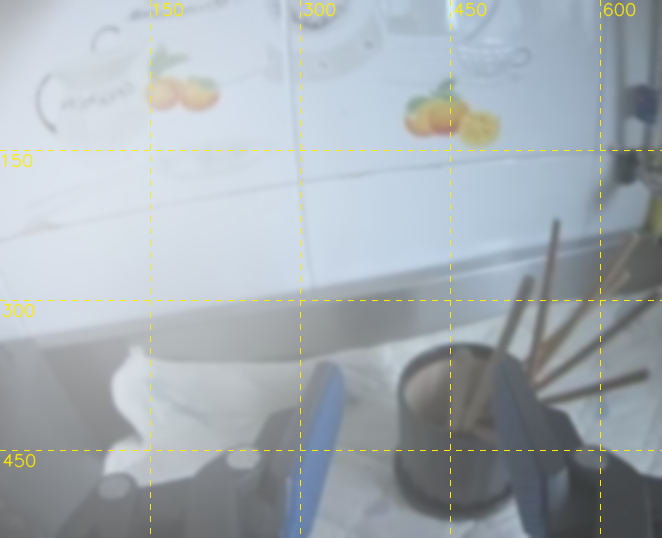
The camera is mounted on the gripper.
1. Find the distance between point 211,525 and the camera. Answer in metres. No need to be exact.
0.06
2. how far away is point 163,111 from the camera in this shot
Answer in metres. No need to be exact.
0.35
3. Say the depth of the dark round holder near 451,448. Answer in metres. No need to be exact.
0.29
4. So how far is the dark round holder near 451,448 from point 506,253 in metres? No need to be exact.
0.26
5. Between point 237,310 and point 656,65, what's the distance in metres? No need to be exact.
0.51
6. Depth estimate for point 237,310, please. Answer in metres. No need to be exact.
0.43
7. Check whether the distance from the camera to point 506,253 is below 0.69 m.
yes
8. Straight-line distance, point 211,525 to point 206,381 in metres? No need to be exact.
0.39
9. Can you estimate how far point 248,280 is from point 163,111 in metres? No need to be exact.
0.18
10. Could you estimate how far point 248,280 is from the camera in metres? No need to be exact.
0.44
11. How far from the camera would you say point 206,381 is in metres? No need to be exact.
0.43
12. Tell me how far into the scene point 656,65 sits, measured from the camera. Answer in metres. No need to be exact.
0.35
